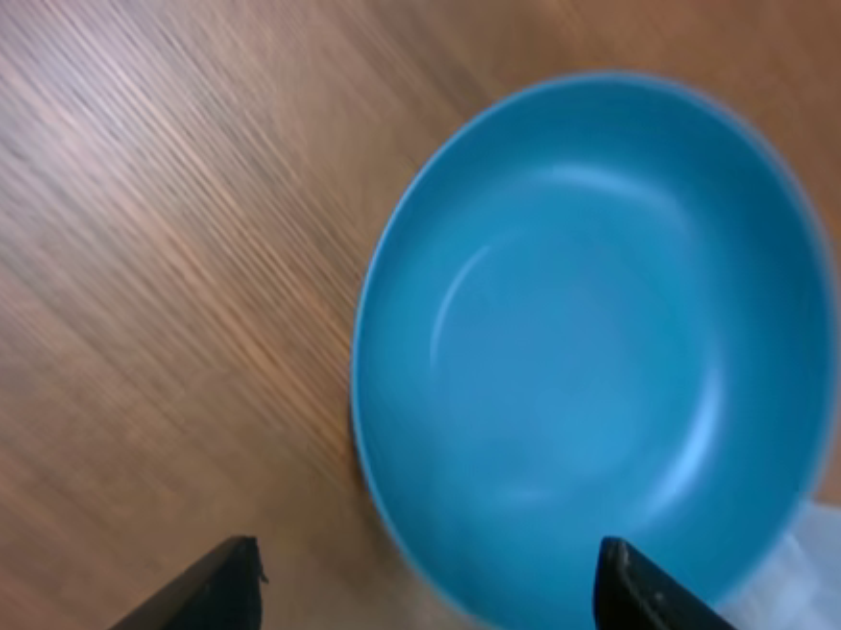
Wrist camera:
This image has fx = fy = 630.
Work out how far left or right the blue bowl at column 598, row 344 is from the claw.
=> Approximately 7.0 centimeters right.
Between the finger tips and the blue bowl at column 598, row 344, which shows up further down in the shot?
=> In the shot, the finger tips appear further down.
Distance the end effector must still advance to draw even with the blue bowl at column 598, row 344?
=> The blue bowl at column 598, row 344 is 16.7 centimeters ahead.
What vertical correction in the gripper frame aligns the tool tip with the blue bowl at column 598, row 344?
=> Go 4.3 centimeters down.
